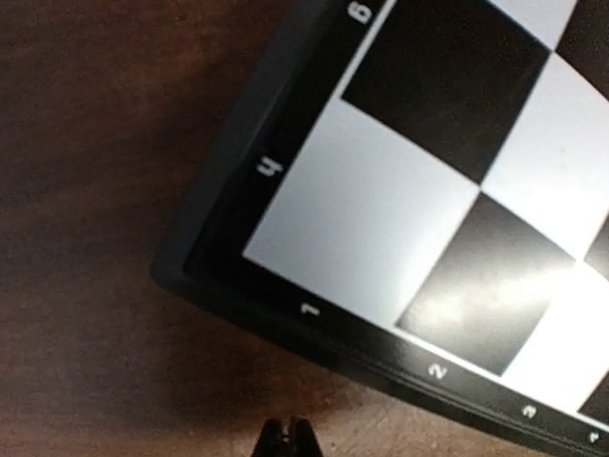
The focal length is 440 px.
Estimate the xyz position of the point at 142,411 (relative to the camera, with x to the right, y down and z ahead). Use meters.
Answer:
(-0.044, 0.051, 0.109)

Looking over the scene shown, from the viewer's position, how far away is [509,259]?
85mm

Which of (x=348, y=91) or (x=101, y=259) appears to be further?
(x=101, y=259)

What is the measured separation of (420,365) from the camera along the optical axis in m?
0.09

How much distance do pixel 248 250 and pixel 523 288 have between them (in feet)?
0.19

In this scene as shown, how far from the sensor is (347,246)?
0.271ft

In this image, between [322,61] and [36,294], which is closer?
[322,61]

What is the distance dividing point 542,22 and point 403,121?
37 mm

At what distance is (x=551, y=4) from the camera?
0.07 m

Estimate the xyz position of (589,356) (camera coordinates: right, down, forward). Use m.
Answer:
(0.073, 0.033, 0.094)

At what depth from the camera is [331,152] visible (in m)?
0.08

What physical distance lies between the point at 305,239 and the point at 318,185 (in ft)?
0.03

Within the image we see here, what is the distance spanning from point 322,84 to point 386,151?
0.02 meters

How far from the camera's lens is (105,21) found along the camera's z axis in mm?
85

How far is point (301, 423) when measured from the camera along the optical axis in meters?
0.09

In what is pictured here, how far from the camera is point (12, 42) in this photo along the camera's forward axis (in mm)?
84

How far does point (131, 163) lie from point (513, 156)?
0.08 metres

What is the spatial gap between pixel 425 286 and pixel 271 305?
0.101ft

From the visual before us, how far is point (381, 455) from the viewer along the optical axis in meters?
0.12

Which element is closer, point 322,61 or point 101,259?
point 322,61

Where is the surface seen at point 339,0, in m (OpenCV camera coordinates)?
(0.007, -0.040, 0.071)
